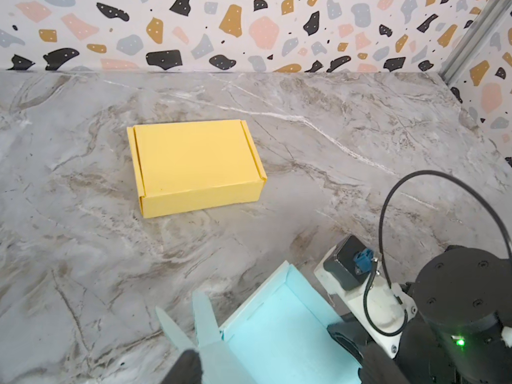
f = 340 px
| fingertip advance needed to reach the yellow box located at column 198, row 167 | 31 centimetres |
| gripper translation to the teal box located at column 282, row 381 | right by 0 centimetres / down by 24 centimetres / forward by 16 centimetres |
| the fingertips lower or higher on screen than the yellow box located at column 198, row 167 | lower |
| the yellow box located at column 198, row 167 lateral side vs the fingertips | left |
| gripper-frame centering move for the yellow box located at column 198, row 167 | left by 10 centimetres / down by 9 centimetres |
